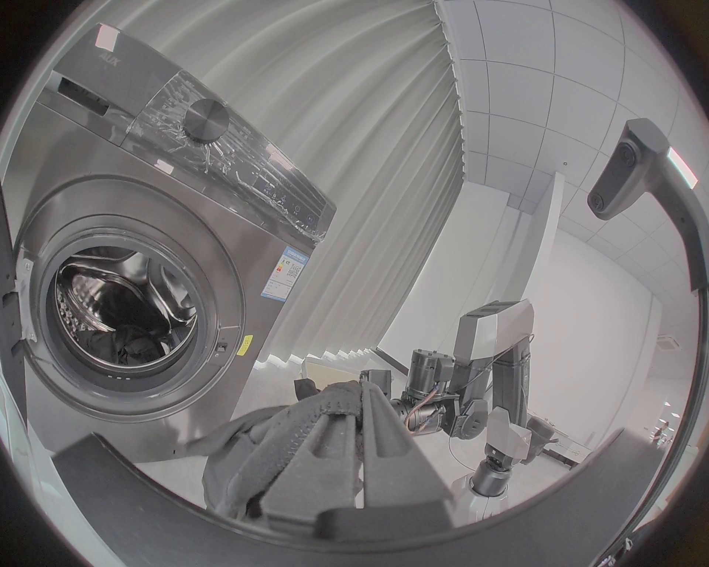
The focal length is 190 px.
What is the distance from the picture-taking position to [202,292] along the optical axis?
26.6 cm

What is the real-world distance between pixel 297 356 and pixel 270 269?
1.15 meters

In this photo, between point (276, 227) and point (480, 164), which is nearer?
point (276, 227)

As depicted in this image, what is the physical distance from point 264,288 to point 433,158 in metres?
1.80

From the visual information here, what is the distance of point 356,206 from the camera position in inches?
40.50

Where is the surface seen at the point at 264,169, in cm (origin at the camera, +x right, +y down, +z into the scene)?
(-13.7, -17.3, 24.9)

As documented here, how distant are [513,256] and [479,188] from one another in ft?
3.74

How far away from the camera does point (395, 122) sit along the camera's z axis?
950 mm

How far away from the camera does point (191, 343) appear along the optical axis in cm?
30.8

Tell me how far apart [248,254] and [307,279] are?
28.02 inches

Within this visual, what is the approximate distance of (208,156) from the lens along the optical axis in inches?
7.05

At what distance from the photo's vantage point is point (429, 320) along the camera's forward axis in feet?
7.78

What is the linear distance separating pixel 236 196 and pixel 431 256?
2.61 m

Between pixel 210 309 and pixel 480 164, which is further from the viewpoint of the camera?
pixel 480 164

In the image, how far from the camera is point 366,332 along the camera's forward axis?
2.04m

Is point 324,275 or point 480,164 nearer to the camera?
point 324,275

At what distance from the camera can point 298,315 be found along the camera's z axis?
1117 mm

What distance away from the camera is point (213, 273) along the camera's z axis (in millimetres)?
270

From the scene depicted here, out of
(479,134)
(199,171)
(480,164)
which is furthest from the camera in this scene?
(480,164)

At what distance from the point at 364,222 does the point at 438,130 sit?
1.15m

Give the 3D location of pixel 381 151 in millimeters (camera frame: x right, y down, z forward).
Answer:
(158, -767, 973)

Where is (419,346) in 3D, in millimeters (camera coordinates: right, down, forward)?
(840, 807, 2330)

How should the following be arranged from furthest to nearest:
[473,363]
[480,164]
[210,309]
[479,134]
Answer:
[480,164], [479,134], [210,309], [473,363]
